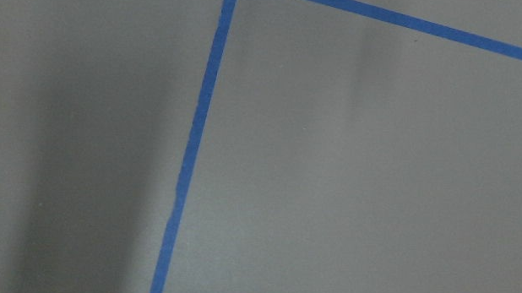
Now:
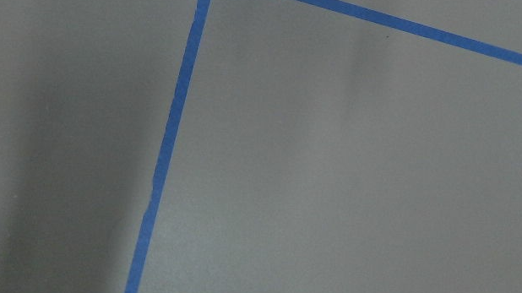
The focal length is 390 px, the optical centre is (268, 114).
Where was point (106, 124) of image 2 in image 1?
[129, 131]
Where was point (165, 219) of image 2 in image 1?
[188, 226]
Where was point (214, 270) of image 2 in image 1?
[236, 278]
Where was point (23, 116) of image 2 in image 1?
[47, 123]
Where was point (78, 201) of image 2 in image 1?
[102, 208]
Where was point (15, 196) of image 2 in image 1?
[40, 202]
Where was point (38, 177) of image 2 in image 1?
[62, 184]
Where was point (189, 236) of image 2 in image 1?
[212, 243]
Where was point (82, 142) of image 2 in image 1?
[106, 149]
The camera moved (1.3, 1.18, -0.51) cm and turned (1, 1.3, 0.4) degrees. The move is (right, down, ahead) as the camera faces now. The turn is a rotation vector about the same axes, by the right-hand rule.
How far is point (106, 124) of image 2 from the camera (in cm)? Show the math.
Match in image 1: (129, 131)
Lens distortion: small
Without the rotation = (129, 131) rotated by (-1, -1.3, -0.4) degrees = (119, 139)
Shift in y = 139 - 124 = 15 px
Pixels from centre = 139 - 114 = 25 px
Depth = (focal length × move down - pixels from centre × move ahead) / shift = (390 × 1.18 - 25 × (-0.51)) / 15 = (460.2 - (-12.75)) / 15 = 472.95 / 15 = 31.5 cm
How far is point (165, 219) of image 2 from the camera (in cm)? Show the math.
Match in image 1: (188, 226)
Lens distortion: small
Without the rotation = (188, 226) rotated by (-1, -1.3, -0.4) degrees = (179, 235)
Shift in y = 235 - 219 = 16 px
Pixels from centre = 235 - 114 = 121 px
Depth = (focal length × move down - pixels from centre × move ahead) / shift = (390 × 1.18 - 121 × (-0.51)) / 16 = (460.2 - (-61.71)) / 16 = 521.91 / 16 = 32.6 cm
